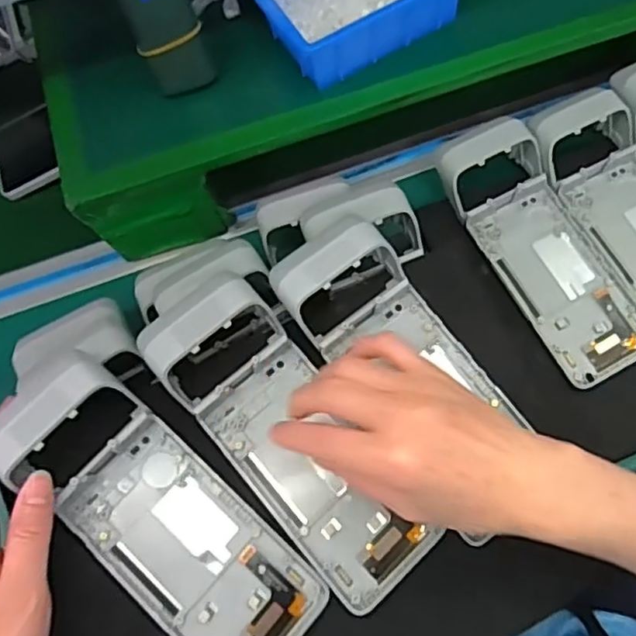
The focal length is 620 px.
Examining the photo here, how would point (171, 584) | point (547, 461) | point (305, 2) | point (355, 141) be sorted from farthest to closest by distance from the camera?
point (355, 141), point (305, 2), point (171, 584), point (547, 461)

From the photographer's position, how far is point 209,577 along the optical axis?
1.338 ft

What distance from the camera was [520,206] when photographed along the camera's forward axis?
0.508m

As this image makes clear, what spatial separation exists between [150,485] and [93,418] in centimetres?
5.6

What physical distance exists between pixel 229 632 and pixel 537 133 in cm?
41.9

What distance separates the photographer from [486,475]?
0.342 m

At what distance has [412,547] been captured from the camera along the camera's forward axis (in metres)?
0.407

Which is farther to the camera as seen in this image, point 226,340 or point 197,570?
point 226,340

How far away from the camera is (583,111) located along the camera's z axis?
1.564 feet

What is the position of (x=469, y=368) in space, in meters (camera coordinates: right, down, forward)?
(0.107, 0.035, 0.431)

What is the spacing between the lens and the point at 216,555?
0.411 metres

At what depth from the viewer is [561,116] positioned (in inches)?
18.84

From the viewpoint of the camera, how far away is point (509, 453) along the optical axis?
1.133 feet

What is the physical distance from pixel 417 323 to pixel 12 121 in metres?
0.437

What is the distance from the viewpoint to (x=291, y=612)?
15.79 inches

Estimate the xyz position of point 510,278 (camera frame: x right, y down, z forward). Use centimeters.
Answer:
(15.7, -3.2, 49.2)

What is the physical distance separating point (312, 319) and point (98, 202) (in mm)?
178

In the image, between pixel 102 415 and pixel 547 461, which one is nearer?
pixel 547 461

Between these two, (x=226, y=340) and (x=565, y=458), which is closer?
(x=565, y=458)

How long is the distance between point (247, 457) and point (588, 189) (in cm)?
34.7

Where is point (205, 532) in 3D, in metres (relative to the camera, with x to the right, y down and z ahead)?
(-0.070, 0.135, 0.416)

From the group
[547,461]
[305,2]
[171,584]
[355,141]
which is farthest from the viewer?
[355,141]

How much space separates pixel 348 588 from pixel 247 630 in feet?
0.212
